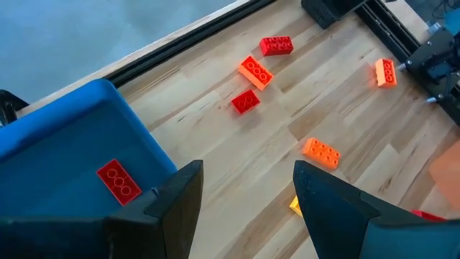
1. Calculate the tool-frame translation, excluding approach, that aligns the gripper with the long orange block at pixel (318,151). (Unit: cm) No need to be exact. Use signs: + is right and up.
[15, -13]
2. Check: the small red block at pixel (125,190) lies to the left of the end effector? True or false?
true
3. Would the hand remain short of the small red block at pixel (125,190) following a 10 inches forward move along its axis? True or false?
false
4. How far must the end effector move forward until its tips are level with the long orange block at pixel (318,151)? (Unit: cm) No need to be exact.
30
